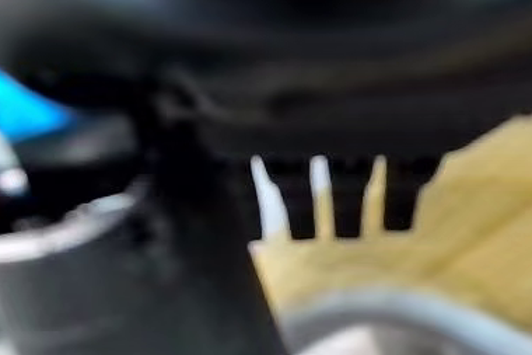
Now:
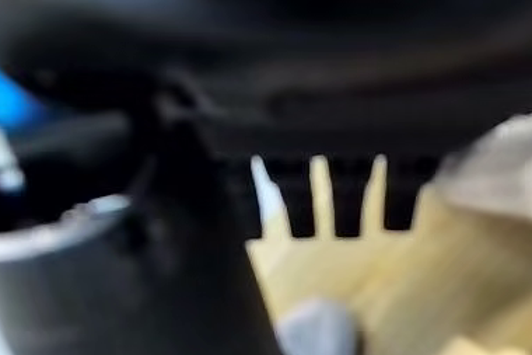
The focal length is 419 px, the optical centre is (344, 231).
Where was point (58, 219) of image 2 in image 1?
on the gripper
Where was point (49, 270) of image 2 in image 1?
on the gripper
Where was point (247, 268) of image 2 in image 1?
on the gripper
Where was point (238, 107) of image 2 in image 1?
on the gripper
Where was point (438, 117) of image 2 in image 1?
on the gripper
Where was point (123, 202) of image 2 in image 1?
on the gripper
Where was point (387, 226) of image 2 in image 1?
on the gripper
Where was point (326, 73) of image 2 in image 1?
on the gripper
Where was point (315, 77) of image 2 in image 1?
on the gripper
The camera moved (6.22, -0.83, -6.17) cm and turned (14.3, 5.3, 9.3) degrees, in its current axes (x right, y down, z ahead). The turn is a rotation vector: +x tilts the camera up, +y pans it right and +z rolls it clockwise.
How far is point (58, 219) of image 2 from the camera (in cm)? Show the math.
Same point in image 1: it moves with the camera, so can't triangulate
Depth ≈ 6.2 cm
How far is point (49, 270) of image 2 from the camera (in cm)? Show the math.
Same point in image 1: it moves with the camera, so can't triangulate
Depth ≈ 5.2 cm
